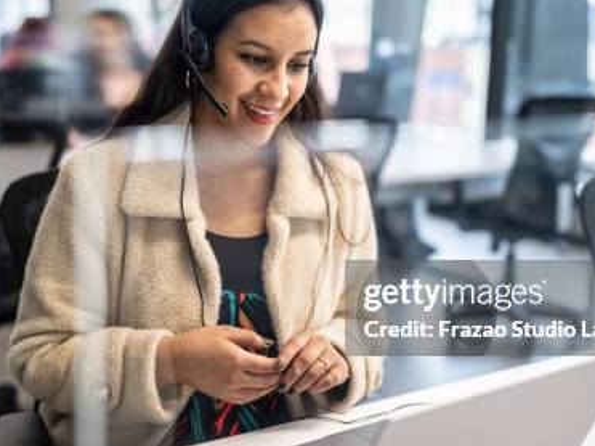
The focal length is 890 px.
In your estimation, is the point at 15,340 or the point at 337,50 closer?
the point at 15,340

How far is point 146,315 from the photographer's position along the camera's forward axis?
3.57 feet

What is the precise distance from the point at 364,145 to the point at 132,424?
147 cm

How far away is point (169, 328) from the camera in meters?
1.09

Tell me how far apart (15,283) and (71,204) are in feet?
0.51

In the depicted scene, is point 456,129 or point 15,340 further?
point 456,129

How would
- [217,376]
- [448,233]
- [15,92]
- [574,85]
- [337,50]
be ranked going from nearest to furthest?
1. [217,376]
2. [337,50]
3. [448,233]
4. [15,92]
5. [574,85]

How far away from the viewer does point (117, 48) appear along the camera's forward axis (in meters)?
2.22

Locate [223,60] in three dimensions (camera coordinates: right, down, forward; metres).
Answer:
(-0.09, -0.19, 1.06)

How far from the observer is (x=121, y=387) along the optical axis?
1.07 meters

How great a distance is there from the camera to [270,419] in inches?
43.7

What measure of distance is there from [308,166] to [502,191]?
79.6 inches

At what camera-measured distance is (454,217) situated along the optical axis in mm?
2445

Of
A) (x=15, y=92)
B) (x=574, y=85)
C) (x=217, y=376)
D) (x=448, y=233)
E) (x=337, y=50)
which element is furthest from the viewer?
(x=574, y=85)

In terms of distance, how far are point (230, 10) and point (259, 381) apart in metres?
0.43

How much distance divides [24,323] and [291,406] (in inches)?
13.4

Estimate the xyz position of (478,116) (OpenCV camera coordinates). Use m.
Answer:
(0.82, -0.48, 4.06)

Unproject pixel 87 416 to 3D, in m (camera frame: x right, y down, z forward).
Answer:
(-0.26, 0.24, 1.08)

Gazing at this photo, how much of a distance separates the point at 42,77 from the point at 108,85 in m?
0.90

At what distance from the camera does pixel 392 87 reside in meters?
3.95

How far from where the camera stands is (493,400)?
688 mm

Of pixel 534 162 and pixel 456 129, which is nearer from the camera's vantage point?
pixel 534 162

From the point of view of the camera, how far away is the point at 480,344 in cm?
110
